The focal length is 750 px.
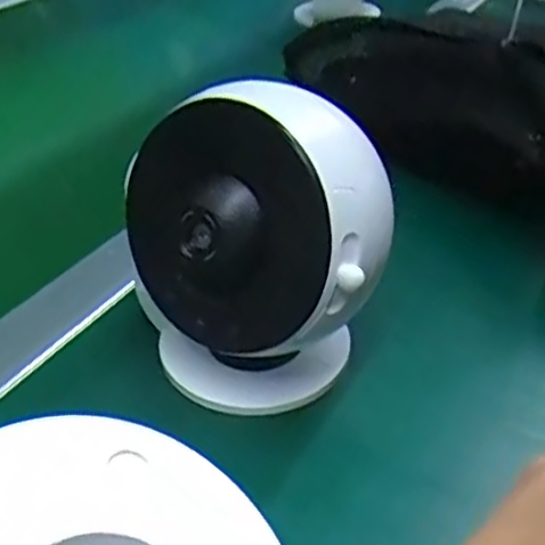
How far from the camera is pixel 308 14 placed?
711 millimetres

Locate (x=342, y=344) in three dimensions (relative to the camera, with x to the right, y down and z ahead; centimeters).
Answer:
(3.1, 3.2, 33.9)

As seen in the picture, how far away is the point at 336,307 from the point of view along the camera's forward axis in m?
0.274

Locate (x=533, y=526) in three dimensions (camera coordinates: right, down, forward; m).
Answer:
(0.048, 0.047, 0.141)

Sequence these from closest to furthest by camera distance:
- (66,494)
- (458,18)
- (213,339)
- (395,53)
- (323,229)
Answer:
(66,494) < (323,229) < (213,339) < (395,53) < (458,18)

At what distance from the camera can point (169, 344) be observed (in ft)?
1.095

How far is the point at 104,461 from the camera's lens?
0.133 meters

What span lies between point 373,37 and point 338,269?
0.301 metres

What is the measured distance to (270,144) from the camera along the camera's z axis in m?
0.263

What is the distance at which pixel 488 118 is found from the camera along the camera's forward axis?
1.427 feet

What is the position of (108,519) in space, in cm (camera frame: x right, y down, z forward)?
(-2.7, 4.1, 12.7)

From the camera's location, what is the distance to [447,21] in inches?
25.93

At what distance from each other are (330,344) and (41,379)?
12.4 centimetres

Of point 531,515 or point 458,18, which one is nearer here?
point 531,515

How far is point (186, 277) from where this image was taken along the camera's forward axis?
0.969ft

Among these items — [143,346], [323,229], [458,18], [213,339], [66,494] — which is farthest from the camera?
[458,18]

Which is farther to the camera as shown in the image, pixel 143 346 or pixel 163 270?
pixel 143 346

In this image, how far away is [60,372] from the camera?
32.0cm

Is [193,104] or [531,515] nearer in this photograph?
[531,515]

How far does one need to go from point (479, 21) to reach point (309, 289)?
448 mm

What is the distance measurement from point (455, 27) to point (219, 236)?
45.8 centimetres

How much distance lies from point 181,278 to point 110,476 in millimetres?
168
